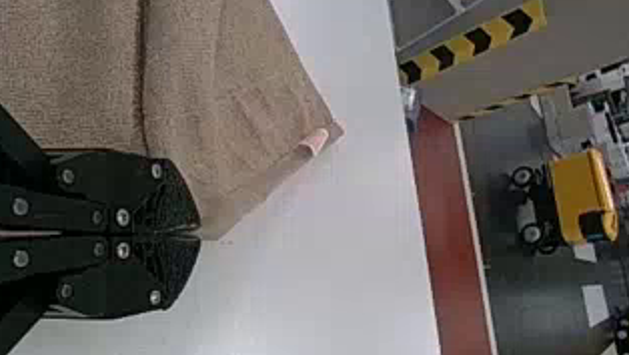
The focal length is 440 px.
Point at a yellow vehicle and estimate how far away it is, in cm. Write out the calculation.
Position in the image: (567, 209)
Endpoints: (555, 160), (572, 243)
Apparent size = sqrt((572 - 555)**2 + (243 - 160)**2) = 85 px
True size ~ 72.2 cm
Distance = focal length * true size / apparent size = 440 * 72.2 / 85 = 373.7 cm
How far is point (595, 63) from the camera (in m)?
2.385
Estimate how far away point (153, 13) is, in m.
0.250
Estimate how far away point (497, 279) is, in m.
3.203
